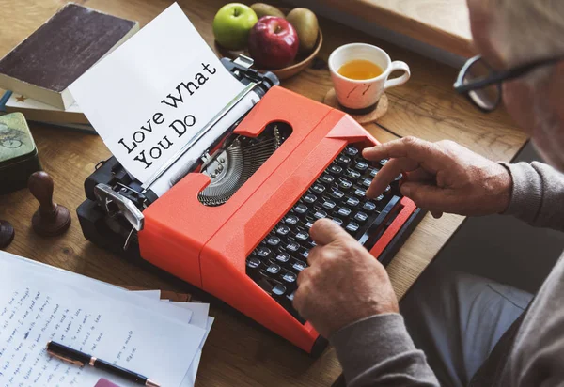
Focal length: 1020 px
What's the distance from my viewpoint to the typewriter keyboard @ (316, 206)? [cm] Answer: Approximately 130.8 centimetres.
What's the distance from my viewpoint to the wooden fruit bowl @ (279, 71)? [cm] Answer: Approximately 151.4 centimetres.
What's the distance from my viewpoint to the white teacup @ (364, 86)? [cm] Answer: Approximately 143.8 centimetres.
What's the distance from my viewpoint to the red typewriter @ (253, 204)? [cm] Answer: Approximately 127.7 centimetres.
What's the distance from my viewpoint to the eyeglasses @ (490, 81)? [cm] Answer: Approximately 102.4 centimetres.
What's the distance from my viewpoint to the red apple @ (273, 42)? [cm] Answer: Approximately 148.0 centimetres.
